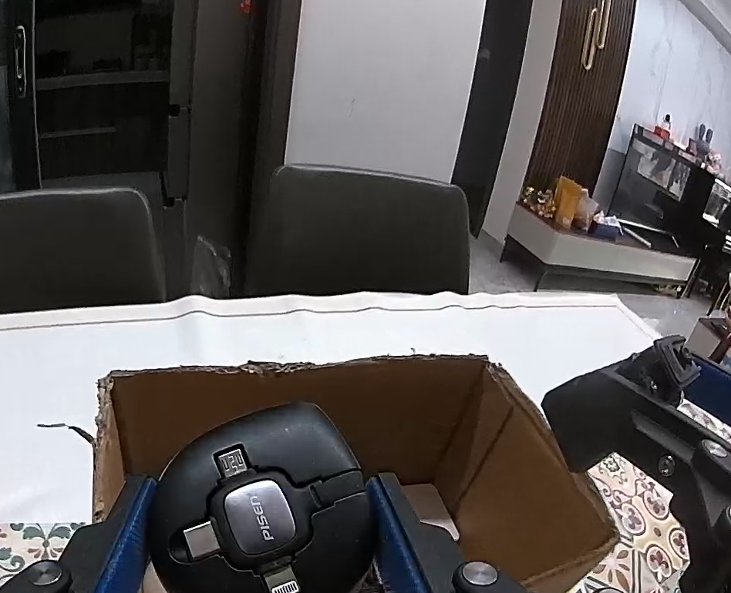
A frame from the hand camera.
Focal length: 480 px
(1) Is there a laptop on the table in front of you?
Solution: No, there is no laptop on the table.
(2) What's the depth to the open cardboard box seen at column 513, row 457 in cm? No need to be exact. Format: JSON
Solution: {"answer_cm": 27}
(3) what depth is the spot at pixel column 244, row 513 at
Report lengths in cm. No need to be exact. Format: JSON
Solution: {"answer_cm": 9}
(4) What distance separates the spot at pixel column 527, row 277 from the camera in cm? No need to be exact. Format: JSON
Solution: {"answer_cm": 277}
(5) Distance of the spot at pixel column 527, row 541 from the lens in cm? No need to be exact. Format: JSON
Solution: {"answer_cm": 25}
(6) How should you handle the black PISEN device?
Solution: Grip it gently by its sides so that the small connectors on its face aren't pressed or bent.
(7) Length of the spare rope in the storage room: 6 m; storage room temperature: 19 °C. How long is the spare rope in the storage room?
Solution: 6 m
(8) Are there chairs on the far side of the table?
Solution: Yes, dark chairs stand on the far side of the table.
